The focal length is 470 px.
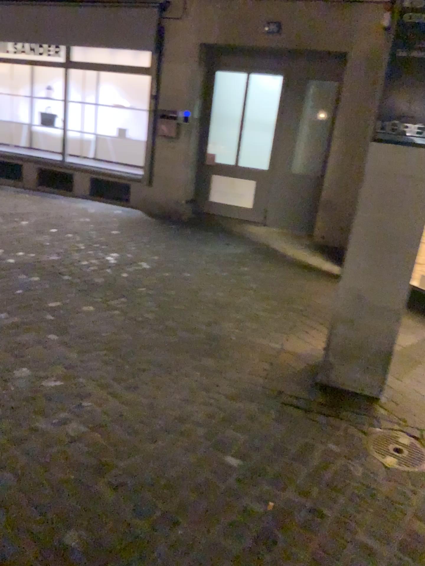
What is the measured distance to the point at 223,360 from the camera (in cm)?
292

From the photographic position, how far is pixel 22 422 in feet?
7.20

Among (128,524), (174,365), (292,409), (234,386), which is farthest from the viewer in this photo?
(174,365)

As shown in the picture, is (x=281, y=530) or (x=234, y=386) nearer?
(x=281, y=530)

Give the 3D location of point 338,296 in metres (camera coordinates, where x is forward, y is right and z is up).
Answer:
(2.59, 0.69, -0.11)

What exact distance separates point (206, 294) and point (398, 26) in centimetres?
248

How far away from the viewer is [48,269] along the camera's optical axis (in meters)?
4.32

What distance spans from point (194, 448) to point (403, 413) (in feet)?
3.88

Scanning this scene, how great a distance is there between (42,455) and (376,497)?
139 cm

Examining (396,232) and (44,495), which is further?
(396,232)

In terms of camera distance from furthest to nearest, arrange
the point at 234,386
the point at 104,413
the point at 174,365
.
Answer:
the point at 174,365, the point at 234,386, the point at 104,413

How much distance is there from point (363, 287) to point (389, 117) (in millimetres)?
868

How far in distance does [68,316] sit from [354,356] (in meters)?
1.98

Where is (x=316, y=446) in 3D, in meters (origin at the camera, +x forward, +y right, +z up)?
(2.19, 0.48, -0.78)

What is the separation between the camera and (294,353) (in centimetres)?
309

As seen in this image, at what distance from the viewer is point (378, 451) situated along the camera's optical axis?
7.24 ft

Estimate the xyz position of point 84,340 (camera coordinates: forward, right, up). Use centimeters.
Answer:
(305, -82, -41)

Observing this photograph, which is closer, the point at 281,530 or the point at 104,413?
the point at 281,530

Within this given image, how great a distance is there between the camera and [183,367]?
2.80m

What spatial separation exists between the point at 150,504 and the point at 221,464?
359 mm

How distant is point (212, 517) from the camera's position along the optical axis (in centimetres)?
174

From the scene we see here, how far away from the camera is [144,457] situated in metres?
2.02

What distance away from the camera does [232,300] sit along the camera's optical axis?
398cm
